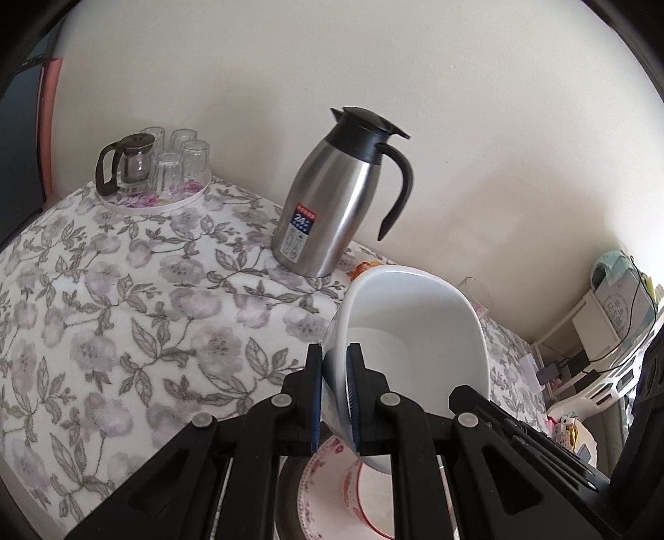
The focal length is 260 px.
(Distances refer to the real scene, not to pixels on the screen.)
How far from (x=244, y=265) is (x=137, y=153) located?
321 mm

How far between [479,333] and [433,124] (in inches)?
17.23

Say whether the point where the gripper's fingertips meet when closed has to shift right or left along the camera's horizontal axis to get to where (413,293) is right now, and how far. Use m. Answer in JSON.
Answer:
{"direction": "right", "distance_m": 0.050}

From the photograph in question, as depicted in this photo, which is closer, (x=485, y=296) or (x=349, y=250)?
(x=485, y=296)

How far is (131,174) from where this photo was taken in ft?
1.163

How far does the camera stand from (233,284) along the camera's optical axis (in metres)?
0.355

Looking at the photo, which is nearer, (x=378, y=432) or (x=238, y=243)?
(x=378, y=432)

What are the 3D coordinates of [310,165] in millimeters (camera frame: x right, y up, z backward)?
(-29, 169, -330)

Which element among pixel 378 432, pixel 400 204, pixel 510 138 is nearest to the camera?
pixel 378 432

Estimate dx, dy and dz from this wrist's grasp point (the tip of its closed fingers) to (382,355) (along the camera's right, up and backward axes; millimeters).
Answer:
(37, -14, -43)

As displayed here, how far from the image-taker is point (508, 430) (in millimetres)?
80

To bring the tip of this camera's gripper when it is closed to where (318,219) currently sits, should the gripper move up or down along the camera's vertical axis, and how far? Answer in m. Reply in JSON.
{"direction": "up", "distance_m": 0.130}

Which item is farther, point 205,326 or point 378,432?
point 205,326

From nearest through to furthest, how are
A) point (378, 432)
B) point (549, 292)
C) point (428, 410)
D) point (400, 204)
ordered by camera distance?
point (378, 432) → point (428, 410) → point (400, 204) → point (549, 292)

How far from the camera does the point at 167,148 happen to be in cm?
40.1

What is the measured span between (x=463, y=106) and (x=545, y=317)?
2.236ft

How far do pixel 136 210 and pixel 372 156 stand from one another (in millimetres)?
414

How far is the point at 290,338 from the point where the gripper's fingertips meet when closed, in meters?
0.218

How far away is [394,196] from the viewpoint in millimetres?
510

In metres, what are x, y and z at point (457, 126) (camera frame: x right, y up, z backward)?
(0.249, 0.312, -0.383)

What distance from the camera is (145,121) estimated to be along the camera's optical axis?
1.476 feet

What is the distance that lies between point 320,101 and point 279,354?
464mm

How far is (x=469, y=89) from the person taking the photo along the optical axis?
325 millimetres

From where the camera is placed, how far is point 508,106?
317 millimetres

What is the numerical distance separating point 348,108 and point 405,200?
0.151 m

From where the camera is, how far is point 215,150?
50.2 centimetres

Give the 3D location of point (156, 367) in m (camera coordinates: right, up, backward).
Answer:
(-0.200, -0.093, -0.231)
